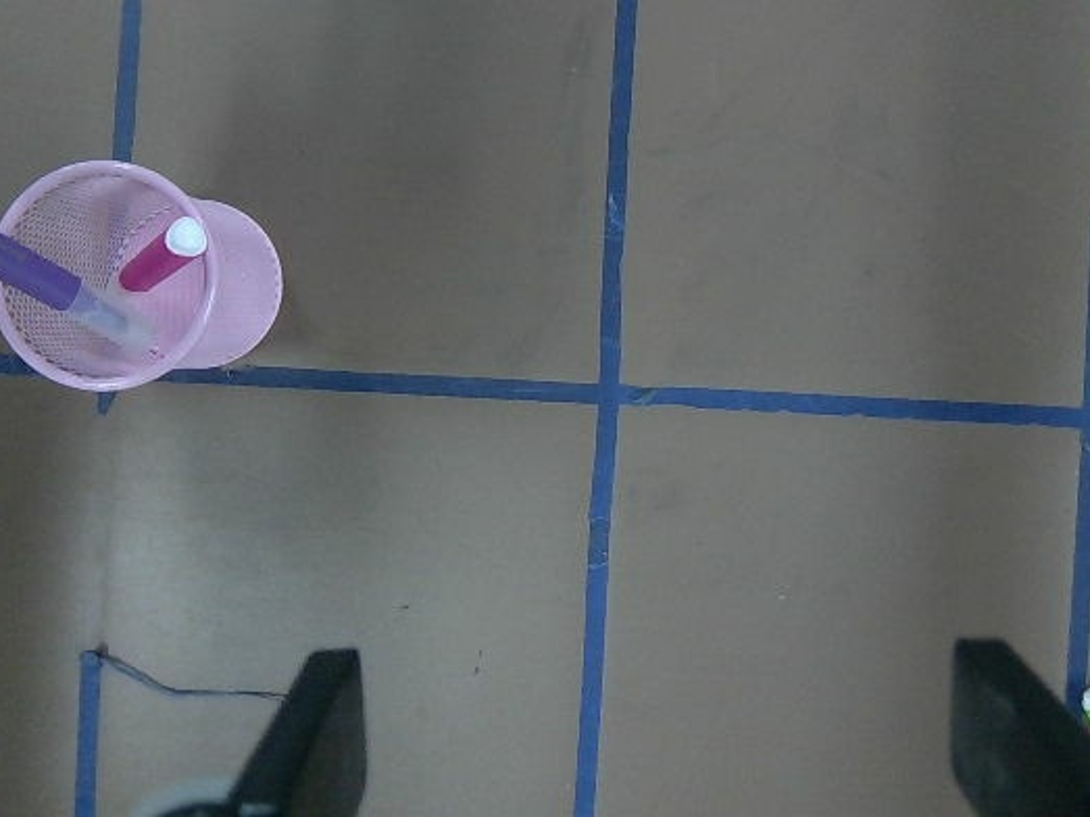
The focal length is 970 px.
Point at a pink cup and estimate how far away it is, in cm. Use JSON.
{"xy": [90, 213], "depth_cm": 42.2}
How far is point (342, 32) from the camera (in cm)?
47.9
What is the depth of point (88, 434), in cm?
47.9
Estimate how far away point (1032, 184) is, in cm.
47.9
